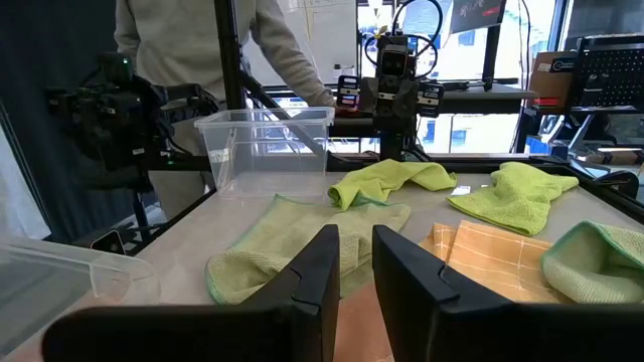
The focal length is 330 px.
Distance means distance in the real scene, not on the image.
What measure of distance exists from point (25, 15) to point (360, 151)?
6.913ft

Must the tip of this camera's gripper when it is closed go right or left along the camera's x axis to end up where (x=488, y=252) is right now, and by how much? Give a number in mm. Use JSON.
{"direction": "right", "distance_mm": 186}

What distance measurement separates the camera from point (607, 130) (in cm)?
238.2

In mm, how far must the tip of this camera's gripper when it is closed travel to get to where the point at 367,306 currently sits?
245

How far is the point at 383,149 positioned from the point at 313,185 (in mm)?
199

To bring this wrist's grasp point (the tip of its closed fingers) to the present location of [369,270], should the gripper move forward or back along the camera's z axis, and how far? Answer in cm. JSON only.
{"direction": "forward", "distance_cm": 29.2}

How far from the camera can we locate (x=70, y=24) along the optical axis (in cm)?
198.7

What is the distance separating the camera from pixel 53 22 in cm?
189.8

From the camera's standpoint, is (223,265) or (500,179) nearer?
(223,265)

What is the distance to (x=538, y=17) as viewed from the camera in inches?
117.82

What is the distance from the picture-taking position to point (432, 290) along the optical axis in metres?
0.06

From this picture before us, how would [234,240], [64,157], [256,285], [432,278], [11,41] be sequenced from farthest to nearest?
1. [64,157]
2. [11,41]
3. [234,240]
4. [256,285]
5. [432,278]

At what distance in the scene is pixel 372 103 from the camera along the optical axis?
0.58 meters

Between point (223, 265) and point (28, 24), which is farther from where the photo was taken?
point (28, 24)

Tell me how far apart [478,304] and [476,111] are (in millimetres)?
1102

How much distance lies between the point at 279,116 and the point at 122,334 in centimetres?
75.1

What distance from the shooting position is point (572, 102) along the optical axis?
2.15 meters

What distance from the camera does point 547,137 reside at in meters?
2.84

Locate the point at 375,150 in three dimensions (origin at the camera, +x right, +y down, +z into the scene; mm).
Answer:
(128, -87, 883)

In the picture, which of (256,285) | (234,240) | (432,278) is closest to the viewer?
(432,278)

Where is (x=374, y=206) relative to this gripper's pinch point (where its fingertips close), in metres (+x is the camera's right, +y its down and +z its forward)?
(0.071, 0.023, 0.465)

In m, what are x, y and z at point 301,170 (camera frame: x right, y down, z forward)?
(-0.053, -0.024, 0.644)

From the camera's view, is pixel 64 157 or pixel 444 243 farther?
pixel 64 157

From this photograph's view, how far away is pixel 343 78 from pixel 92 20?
2338 mm

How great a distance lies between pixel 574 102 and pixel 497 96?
1.61 m

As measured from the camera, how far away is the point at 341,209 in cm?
57.0

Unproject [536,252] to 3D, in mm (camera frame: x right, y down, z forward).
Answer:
(247, 83, 384)
